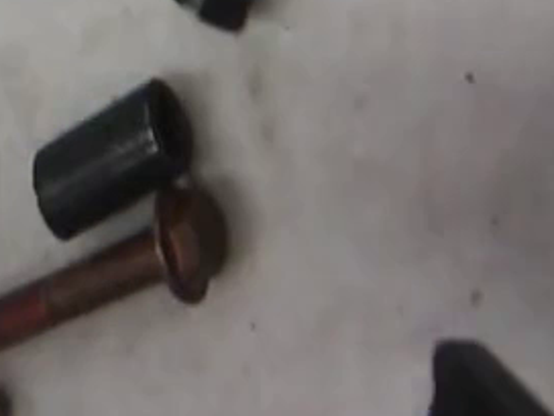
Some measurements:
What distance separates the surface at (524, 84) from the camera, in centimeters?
18.1
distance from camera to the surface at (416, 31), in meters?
0.184
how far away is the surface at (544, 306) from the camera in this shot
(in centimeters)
19.1
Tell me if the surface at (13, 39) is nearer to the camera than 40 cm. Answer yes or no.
yes
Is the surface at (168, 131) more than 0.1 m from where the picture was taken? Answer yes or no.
yes
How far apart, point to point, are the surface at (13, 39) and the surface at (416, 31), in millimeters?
89
